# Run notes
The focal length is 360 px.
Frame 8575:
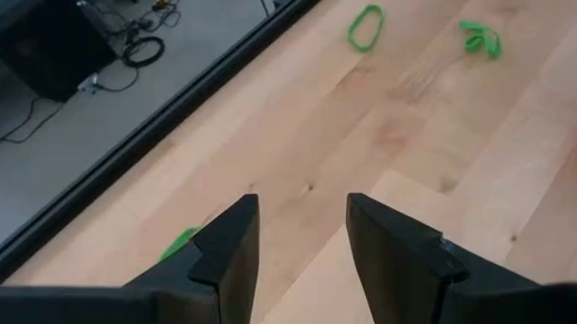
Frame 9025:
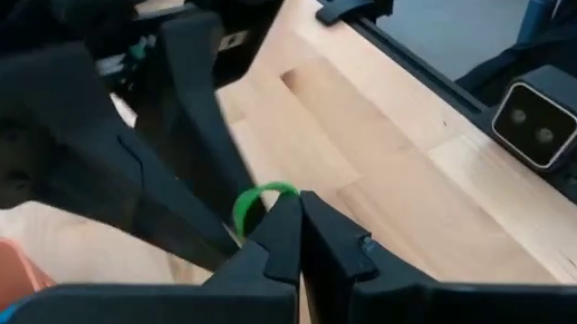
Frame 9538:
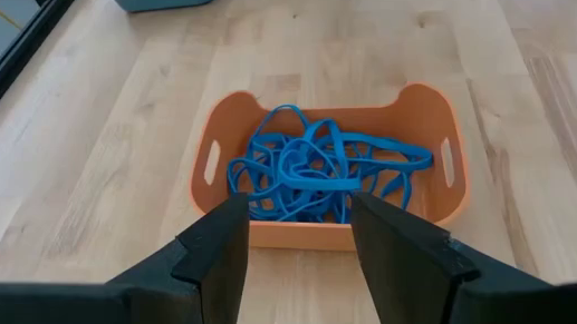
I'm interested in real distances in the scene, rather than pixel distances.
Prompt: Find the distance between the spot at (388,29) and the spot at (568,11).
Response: 15.4 cm

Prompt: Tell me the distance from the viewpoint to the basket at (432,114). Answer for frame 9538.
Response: 23.0 cm

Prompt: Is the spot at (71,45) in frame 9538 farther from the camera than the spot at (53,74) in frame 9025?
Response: yes

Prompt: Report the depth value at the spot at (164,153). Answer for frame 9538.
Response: 30.9 cm

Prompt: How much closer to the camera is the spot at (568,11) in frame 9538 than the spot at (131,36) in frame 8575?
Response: 205.2 cm

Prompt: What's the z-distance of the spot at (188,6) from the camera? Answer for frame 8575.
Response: 244.0 cm

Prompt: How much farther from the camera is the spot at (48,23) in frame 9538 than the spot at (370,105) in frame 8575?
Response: 13.4 cm

